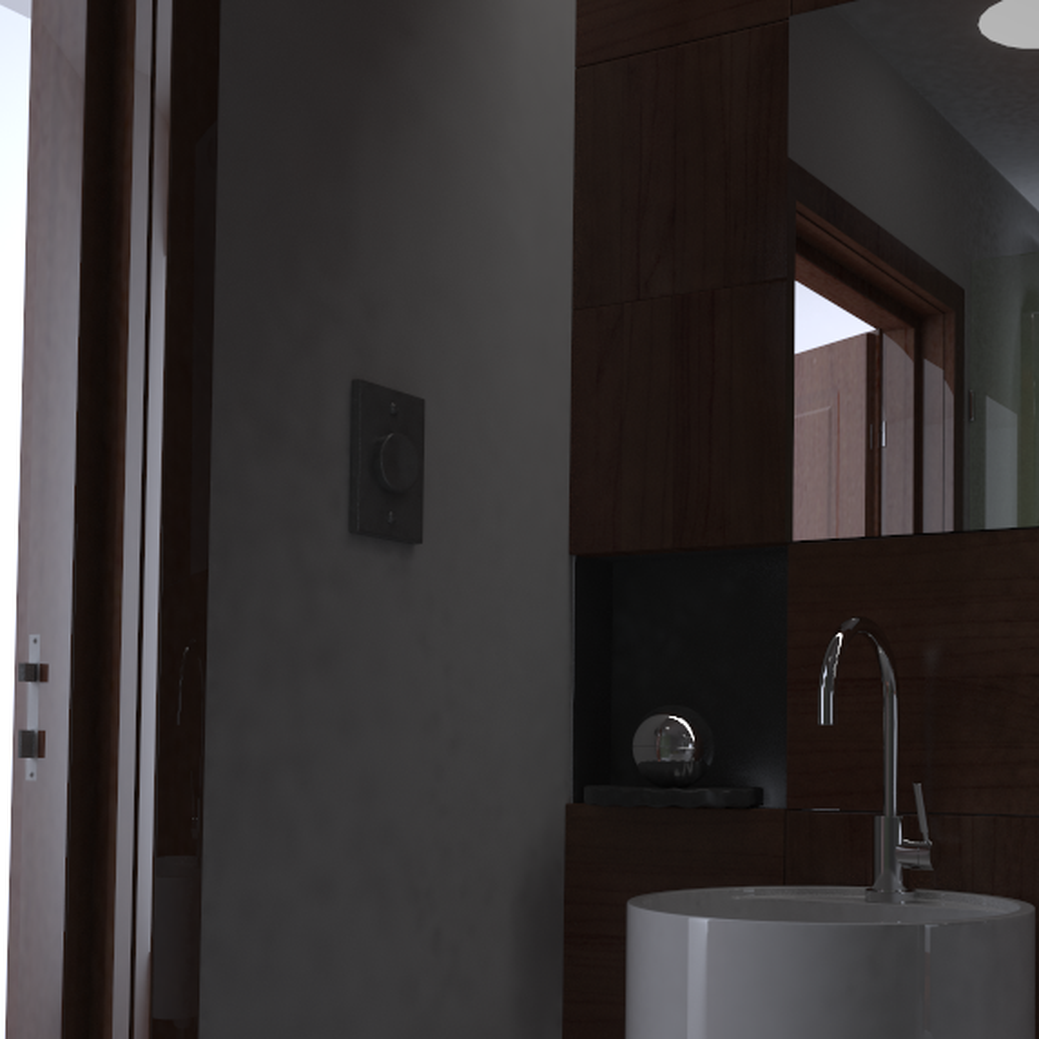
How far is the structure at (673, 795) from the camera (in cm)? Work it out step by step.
Opposite edges: (583, 796), (763, 797)
True size ~ 22.1 cm
Apparent size = sqrt((763 - 583)**2 + (797 - 796)**2) = 180 px
Focal length ~ 1610 px
Depth = focal length * true size / apparent size = 1610 * 22.1 / 180 = 197.7 cm
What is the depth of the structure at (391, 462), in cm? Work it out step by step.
Opposite edges: (388, 388), (385, 538)
True size ~ 16.3 cm
Apparent size = sqrt((388 - 385)**2 + (538 - 388)**2) = 150 px
Depth = focal length * true size / apparent size = 1610 * 16.3 / 150 = 175.0 cm
